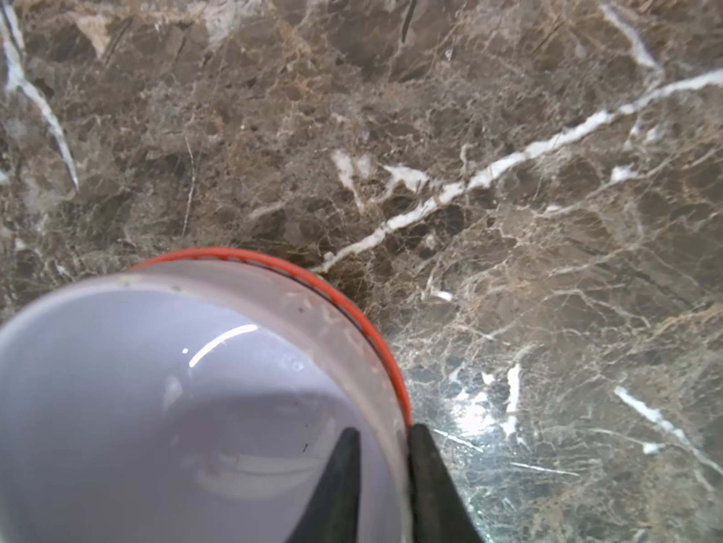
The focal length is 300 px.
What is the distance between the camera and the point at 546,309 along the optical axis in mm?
144

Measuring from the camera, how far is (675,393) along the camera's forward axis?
147 millimetres

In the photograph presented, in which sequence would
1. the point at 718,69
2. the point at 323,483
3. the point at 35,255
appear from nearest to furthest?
the point at 323,483
the point at 718,69
the point at 35,255

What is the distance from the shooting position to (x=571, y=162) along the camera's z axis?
13.0 cm

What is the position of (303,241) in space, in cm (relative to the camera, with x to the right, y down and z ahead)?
(-2.7, -1.3, 14.8)

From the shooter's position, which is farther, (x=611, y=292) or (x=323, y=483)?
(x=611, y=292)

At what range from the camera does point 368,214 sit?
0.467 ft

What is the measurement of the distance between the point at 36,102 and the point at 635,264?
0.282 m

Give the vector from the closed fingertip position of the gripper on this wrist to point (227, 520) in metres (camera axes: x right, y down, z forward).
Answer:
(-0.056, 0.038, 0.025)

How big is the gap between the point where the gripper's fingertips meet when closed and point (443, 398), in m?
0.075

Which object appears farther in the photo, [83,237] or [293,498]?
[83,237]

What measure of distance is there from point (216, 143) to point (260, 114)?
0.077ft

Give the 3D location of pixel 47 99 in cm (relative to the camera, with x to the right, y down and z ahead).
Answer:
(-13.7, -7.1, 14.5)

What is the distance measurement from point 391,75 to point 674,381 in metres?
0.201

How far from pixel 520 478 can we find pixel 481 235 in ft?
0.430

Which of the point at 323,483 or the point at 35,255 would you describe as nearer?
the point at 323,483

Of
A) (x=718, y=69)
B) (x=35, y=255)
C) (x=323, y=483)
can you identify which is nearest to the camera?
(x=323, y=483)

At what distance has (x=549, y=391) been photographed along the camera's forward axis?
153 mm

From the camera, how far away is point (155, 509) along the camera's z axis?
4.48 inches

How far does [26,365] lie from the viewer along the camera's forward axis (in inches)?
3.23

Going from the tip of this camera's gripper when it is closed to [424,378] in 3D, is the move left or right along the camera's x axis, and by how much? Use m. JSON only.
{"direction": "right", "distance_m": 0.027}

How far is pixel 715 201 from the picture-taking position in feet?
0.416

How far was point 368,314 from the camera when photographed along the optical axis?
153mm

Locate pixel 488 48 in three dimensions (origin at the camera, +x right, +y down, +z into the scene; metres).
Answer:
(0.054, -0.088, 0.124)

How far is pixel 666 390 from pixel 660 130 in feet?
0.402

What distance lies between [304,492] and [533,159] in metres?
0.164

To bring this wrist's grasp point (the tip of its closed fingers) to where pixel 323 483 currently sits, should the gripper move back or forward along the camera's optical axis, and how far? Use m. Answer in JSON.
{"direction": "back", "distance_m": 0.024}
